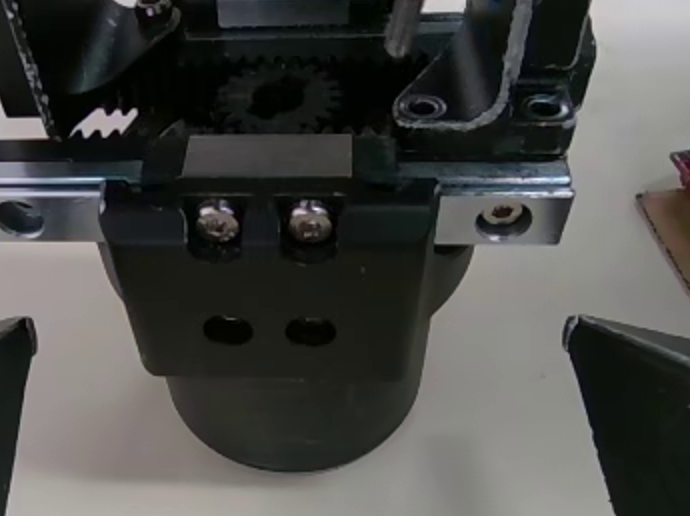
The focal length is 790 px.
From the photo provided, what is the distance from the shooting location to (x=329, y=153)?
0.084 m

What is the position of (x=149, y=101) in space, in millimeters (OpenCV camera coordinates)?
(-26, -21, 105)

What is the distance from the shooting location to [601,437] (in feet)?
0.309

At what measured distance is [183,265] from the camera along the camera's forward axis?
0.273 ft

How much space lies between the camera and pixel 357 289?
0.085 metres

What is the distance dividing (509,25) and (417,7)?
0.053ft

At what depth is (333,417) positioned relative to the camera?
0.118m

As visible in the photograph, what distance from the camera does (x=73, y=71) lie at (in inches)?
3.67

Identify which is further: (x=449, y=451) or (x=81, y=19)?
(x=449, y=451)

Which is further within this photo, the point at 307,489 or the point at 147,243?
the point at 307,489

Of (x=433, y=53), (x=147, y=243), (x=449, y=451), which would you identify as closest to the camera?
(x=147, y=243)

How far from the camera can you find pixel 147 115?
105 millimetres

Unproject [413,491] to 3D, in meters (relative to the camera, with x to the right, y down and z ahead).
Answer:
(0.011, 0.038, 0.128)

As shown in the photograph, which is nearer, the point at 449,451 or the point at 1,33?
the point at 1,33

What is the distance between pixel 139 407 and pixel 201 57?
64mm

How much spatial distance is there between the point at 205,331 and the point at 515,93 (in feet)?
0.145

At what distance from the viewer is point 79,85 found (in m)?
0.094

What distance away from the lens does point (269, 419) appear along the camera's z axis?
11.8 cm

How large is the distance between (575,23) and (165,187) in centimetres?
4.4

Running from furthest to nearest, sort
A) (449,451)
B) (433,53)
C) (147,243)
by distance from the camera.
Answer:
(449,451) → (433,53) → (147,243)

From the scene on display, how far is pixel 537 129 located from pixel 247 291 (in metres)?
0.035

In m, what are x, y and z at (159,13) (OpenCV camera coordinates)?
(-0.025, -0.032, 0.103)
